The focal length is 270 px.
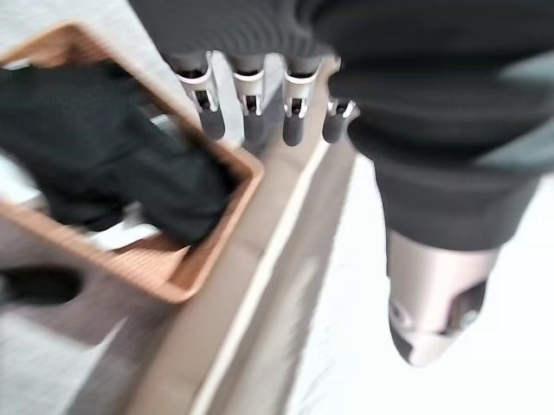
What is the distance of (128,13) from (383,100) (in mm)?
943

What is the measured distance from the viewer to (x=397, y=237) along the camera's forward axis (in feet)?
0.277

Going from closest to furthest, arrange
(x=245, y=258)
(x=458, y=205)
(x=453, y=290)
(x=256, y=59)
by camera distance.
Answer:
(x=458, y=205), (x=453, y=290), (x=256, y=59), (x=245, y=258)

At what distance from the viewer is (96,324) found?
21.77 inches

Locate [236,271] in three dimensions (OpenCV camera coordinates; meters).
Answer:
(-0.081, 0.087, 0.475)

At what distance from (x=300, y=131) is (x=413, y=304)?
0.367 ft

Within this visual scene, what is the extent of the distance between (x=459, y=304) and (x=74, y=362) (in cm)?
68.0

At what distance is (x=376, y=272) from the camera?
0.393 meters

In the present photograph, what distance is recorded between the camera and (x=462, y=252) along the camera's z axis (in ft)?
0.239

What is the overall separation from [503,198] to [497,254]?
0.031 metres

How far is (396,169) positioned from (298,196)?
1.629 ft

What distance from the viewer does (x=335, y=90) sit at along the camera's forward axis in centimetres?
7.0

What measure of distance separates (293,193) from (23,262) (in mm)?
535

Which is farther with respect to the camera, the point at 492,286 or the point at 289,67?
the point at 492,286

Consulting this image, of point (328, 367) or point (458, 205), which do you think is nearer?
point (458, 205)

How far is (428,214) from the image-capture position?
7.1 centimetres

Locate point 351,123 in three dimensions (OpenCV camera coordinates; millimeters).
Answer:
(20, -28, 77)

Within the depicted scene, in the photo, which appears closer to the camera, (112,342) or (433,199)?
(433,199)

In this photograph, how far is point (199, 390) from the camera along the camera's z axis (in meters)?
0.401

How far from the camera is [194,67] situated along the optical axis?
0.404 ft

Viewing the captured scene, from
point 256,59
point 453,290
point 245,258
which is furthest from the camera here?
point 245,258

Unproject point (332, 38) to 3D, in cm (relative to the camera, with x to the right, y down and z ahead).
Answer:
(1.1, -4.1, 6.0)

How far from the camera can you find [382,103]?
0.061m
